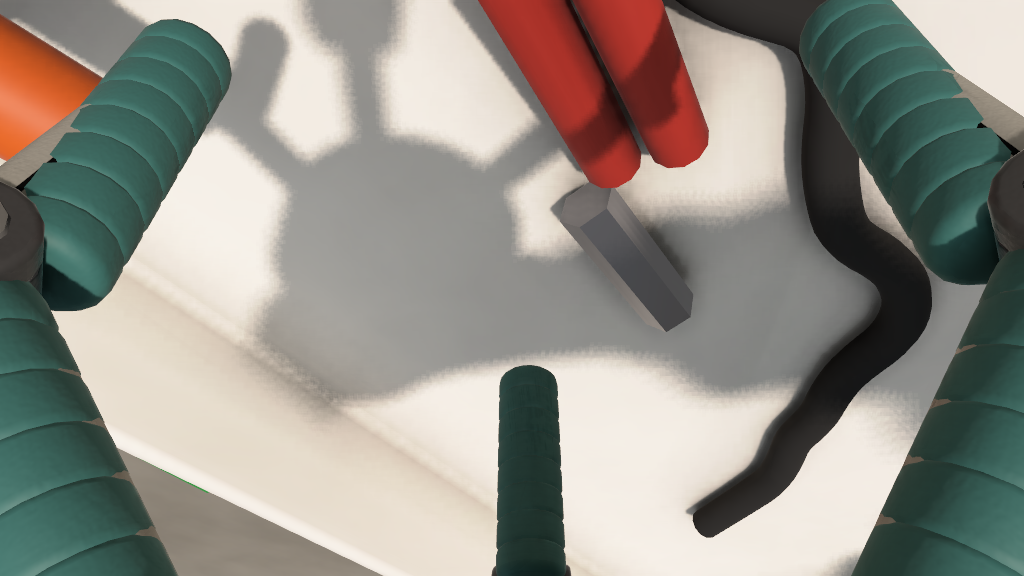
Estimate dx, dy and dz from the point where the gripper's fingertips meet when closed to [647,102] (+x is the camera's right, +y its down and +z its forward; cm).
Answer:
(3.2, -2.7, 4.3)

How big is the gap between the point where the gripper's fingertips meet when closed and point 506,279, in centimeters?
13.6

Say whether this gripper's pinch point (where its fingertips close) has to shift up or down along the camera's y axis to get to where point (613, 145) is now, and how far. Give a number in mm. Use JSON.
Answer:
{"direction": "up", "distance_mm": 20}

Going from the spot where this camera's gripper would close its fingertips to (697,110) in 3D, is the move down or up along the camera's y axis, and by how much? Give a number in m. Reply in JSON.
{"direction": "up", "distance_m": 0.029}

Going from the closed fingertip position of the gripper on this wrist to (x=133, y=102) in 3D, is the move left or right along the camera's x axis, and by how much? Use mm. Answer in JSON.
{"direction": "left", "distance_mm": 49}

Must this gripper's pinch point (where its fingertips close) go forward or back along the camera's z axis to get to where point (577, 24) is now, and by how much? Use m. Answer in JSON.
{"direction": "forward", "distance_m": 0.026}

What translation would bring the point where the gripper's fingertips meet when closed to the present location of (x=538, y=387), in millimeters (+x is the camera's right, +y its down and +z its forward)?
(5, 41, 32)

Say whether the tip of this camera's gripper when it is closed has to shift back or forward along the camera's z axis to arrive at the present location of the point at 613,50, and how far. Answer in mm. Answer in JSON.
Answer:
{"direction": "forward", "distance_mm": 26}

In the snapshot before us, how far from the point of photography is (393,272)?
26.3cm

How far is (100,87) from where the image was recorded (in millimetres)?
91

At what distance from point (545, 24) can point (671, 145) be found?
6.1 cm

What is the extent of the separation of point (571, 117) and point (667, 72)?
0.082 ft

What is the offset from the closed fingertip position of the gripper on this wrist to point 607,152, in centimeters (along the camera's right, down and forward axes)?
(2.5, -1.9, 6.2)

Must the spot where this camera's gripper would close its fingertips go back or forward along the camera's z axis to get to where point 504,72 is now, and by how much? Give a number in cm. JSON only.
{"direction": "forward", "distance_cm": 7.1}

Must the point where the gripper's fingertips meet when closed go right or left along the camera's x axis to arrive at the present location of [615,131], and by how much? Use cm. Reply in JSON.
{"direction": "right", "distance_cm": 2.6}

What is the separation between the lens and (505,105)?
0.208 metres

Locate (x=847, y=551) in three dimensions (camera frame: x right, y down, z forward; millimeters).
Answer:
(204, 160, 428)

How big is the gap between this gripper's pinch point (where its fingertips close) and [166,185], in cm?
6.0

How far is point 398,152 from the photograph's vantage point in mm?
222

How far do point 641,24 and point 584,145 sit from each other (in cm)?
4.3
